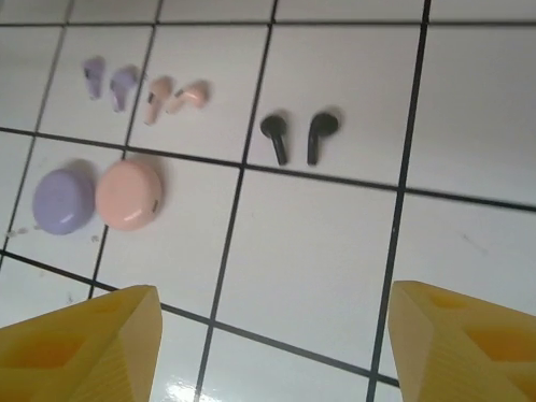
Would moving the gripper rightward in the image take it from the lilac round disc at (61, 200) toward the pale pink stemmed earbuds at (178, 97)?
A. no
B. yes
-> B. yes
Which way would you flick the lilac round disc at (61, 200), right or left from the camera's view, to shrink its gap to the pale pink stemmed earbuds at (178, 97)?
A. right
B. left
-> A. right
